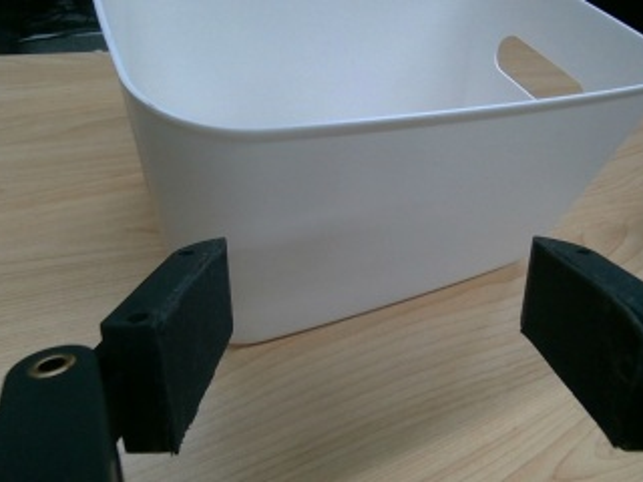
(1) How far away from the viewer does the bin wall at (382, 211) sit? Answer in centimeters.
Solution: Maybe 17.5 cm.
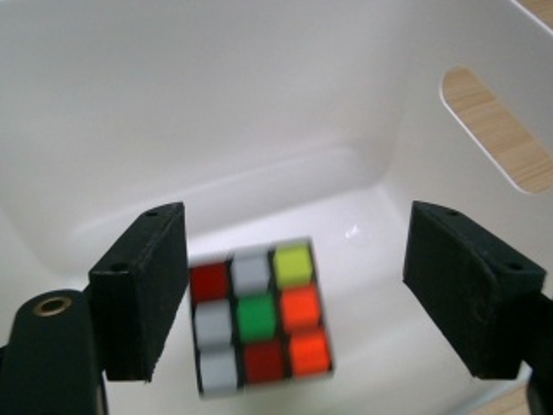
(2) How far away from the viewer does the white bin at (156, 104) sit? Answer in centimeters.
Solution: Maybe 20.0 cm.
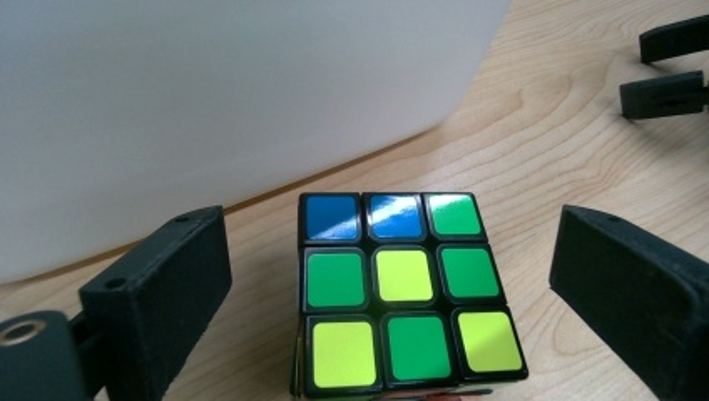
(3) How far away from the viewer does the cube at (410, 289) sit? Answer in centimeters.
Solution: Maybe 9.6 cm.
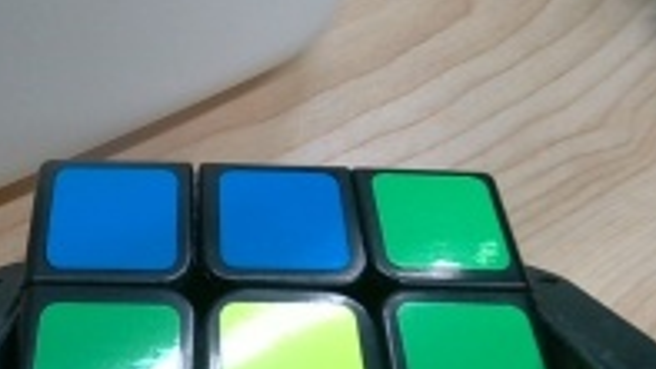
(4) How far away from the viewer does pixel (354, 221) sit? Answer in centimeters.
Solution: Maybe 9.4 cm.
